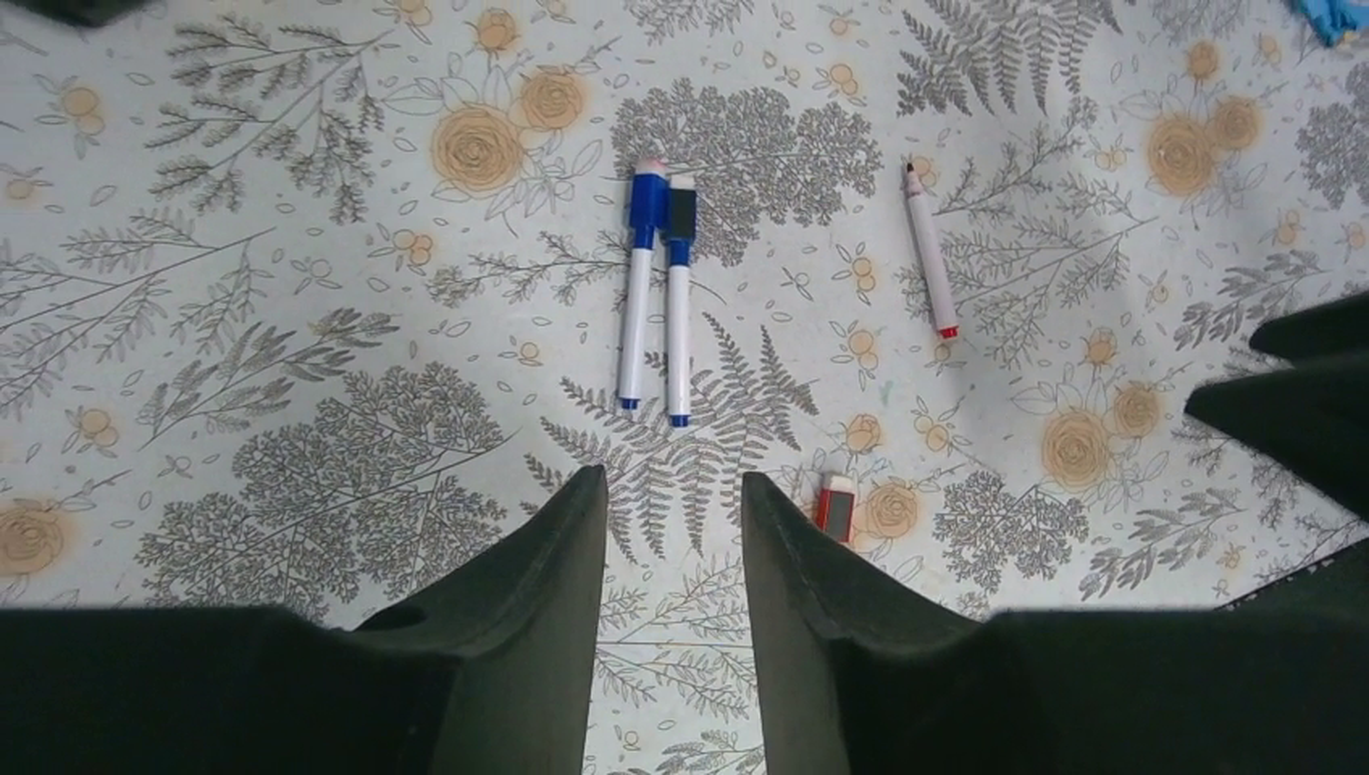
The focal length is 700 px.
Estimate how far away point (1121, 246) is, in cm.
36.3
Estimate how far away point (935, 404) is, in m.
0.341
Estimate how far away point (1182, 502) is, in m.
0.363
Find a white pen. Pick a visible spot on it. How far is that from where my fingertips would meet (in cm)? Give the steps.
Where the fingertips would meet: pixel (677, 482), depth: about 14.9 cm
White pen: pixel (682, 202), depth: about 31.1 cm
Ahead = object depth - fingertip depth = 31.1 - 14.9 = 16.2 cm
Right of the fingertips: about 0.0 cm
Down from the fingertips: about -10.5 cm
Straight-line distance = sqrt(ahead^2 + right^2 + down^2) = sqrt(16.2^2 + 0.0^2 + (-10.5)^2) = 19.3 cm
